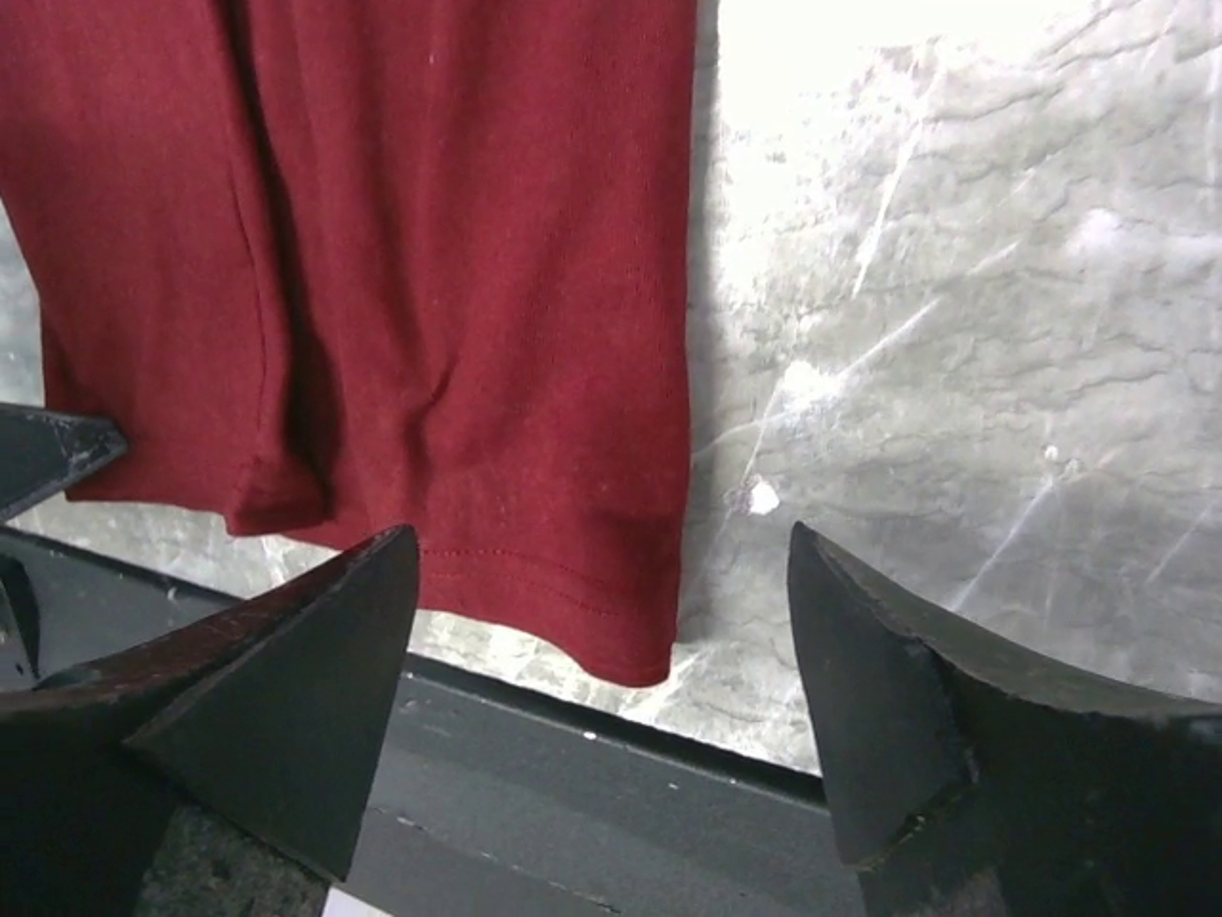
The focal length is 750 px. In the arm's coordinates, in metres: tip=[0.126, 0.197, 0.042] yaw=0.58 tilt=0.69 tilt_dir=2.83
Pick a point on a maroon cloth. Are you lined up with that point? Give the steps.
Maroon cloth: at (354, 249)
Going straight down, the gripper lands at: (655, 501)
Offset right in the image ~ -0.079 m
Offset up in the image ~ 0.053 m
Image right, in the arm's axes = (cos(yaw), sin(yaw)) = (cos(0.58), sin(0.58)) = (0.836, 0.548)
Image up, in the arm's axes = (-sin(yaw), cos(yaw)) = (-0.548, 0.836)
Move = offset right * image right + offset up * image up = -0.079 * (0.836, 0.548) + 0.053 * (-0.548, 0.836) = (-0.095, 0.001) m
Goal = tip + move = (0.126, 0.197) + (-0.095, 0.001) = (0.031, 0.198) m
Distance to move = sqrt((-0.095)**2 + 0.001**2) = 0.095 m
Lined up (within 0.02 m)? 0.095 >= 0.02, so no
